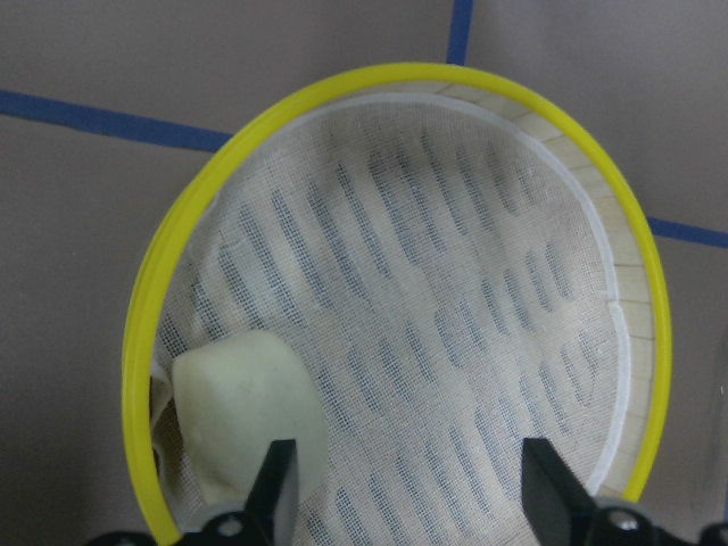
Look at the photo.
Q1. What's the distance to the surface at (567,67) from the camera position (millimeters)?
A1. 293

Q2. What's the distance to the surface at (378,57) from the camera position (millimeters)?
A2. 253

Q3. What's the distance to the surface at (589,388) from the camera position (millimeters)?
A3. 265

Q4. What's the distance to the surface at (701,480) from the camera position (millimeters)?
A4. 335

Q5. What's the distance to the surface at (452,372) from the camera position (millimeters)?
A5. 244

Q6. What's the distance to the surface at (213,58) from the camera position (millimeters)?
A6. 228

